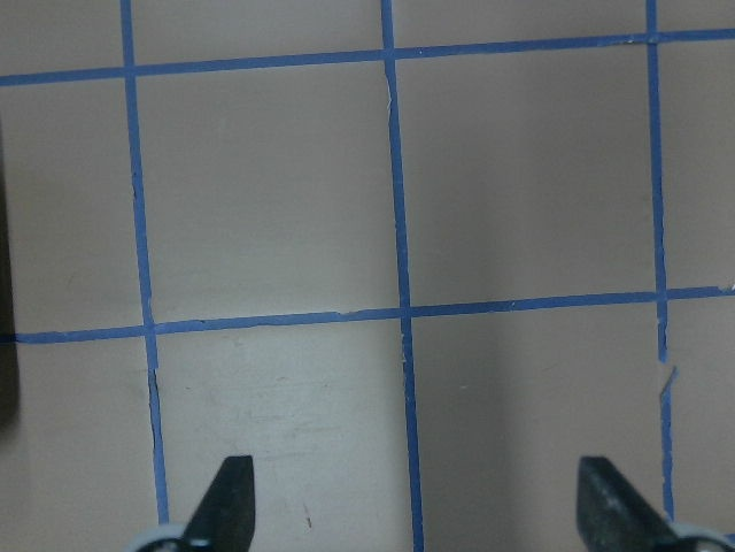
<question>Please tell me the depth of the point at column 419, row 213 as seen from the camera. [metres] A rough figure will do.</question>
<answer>Somewhere near 0.50 metres.</answer>
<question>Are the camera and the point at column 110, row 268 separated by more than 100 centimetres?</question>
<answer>No.</answer>
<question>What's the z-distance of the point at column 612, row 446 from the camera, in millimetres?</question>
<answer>It's roughly 507 millimetres from the lens.</answer>
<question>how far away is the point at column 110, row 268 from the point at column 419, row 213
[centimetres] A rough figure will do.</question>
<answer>Close to 30 centimetres.</answer>
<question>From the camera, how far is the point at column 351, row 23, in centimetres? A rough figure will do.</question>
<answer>Maybe 49 centimetres.</answer>
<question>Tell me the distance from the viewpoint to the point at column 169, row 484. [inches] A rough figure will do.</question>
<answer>The camera is 20 inches from the point at column 169, row 484.</answer>
